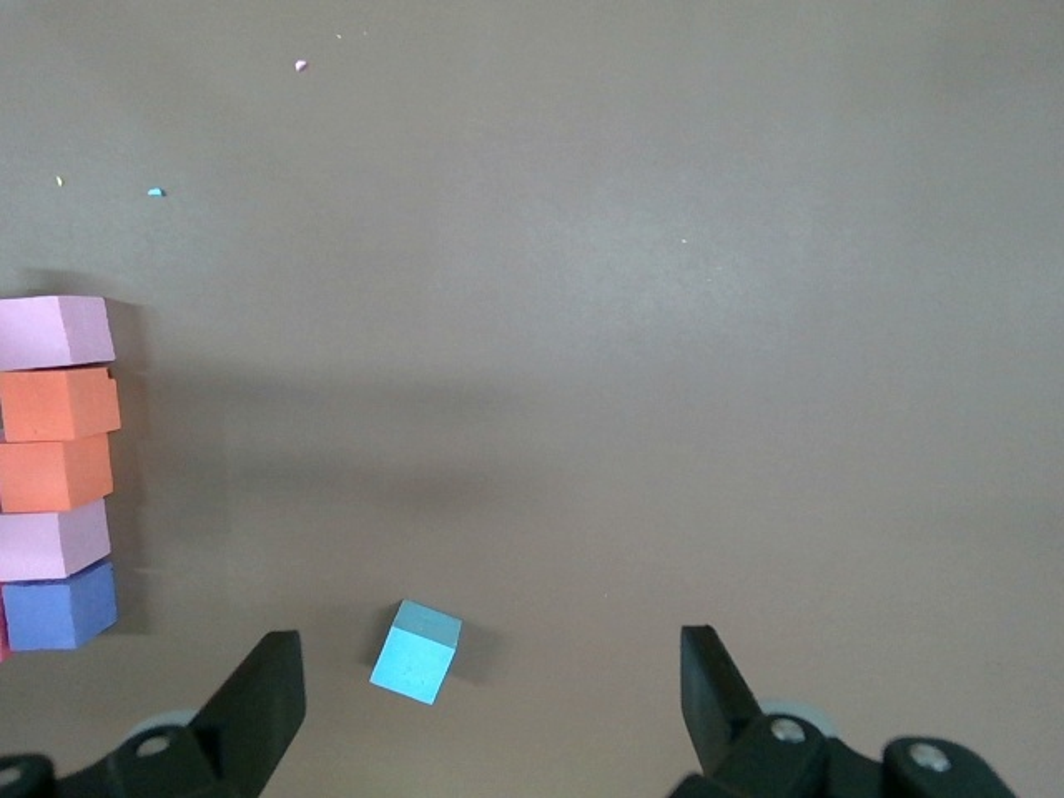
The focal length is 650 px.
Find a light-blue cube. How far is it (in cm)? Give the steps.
Location: (416, 657)
Edge pixels: (401, 693), (435, 610)
Apparent span = √((435 - 401)² + (693 - 610)²) = 90 px
Real span ≈ 7.8 cm
Depth = focal length · real span / apparent span = 650 · 7.8 / 90 = 56.3 cm
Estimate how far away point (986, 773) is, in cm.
9.1
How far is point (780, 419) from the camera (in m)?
0.607
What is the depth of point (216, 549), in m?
0.621
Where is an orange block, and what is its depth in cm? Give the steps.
Location: (64, 403)
Edge pixels: (57, 369), (61, 439)
Apparent span = √((61 - 57)² + (439 - 369)²) = 70 px
Real span ≈ 5.9 cm
Depth = focal length · real span / apparent span = 650 · 5.9 / 70 = 54.8 cm
